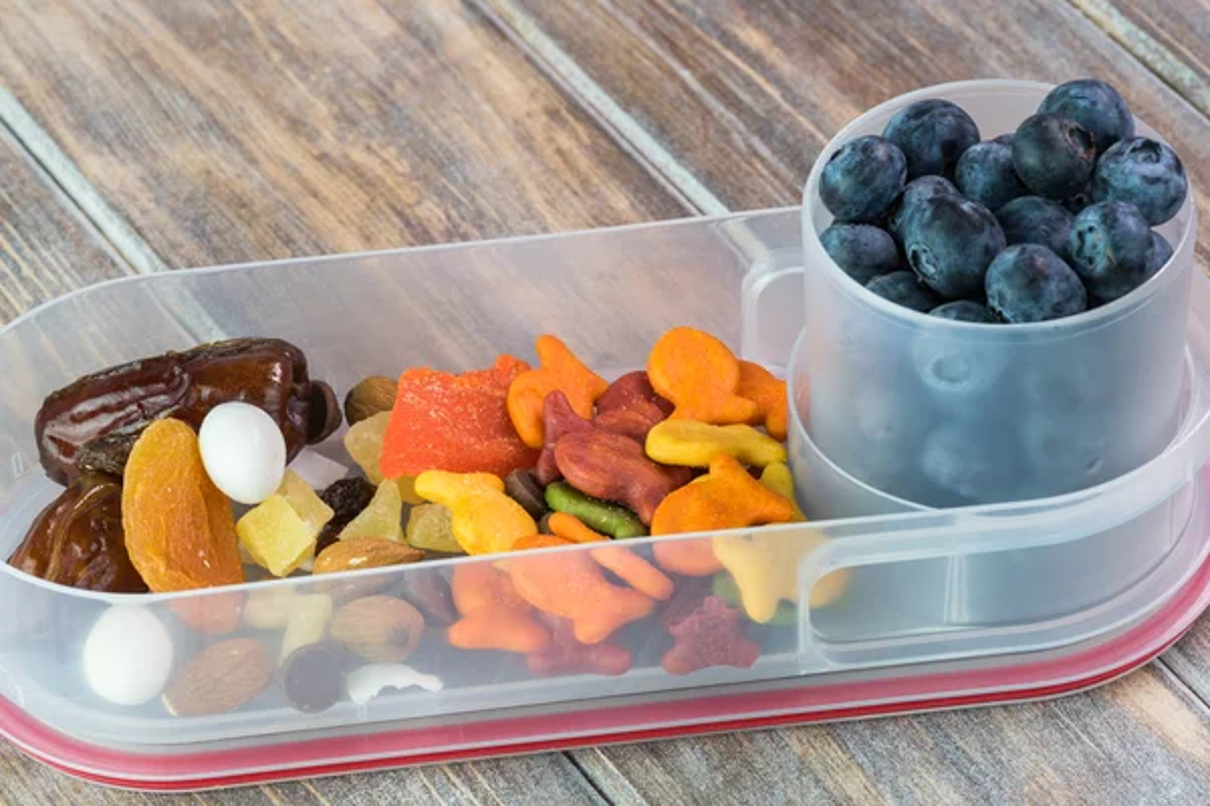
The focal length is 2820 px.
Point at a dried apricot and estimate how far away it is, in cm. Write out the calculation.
Pixel: (176, 514)
Endpoints: (152, 424), (198, 587)
Span in the image = sqrt((198 - 152)^2 + (587 - 424)^2) = 169 px
Real span: about 2.9 cm
Depth = focal length * real span / span in the image = 2820 * 2.9 / 169 = 48.4 cm
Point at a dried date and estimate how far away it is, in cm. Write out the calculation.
Pixel: (180, 395)
Endpoints: (35, 428), (325, 383)
Span in the image = sqrt((325 - 35)^2 + (428 - 383)^2) = 293 px
Real span: about 5.3 cm
Depth = focal length * real span / span in the image = 2820 * 5.3 / 293 = 51.0 cm
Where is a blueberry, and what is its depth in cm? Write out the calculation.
Pixel: (932, 136)
Endpoints: (886, 138), (977, 133)
Span in the image = sqrt((977 - 886)^2 + (138 - 133)^2) = 91 px
Real span: about 1.5 cm
Depth = focal length * real span / span in the image = 2820 * 1.5 / 91 = 46.5 cm
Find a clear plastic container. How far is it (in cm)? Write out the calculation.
Pixel: (985, 371)
Endpoints: (799, 351), (1182, 379)
Span in the image = sqrt((1182 - 799)^2 + (379 - 351)^2) = 384 px
Real span: about 6.3 cm
Depth = focal length * real span / span in the image = 2820 * 6.3 / 384 = 46.3 cm
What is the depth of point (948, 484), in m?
0.47
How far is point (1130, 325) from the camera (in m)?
0.45
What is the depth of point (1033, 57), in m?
0.61
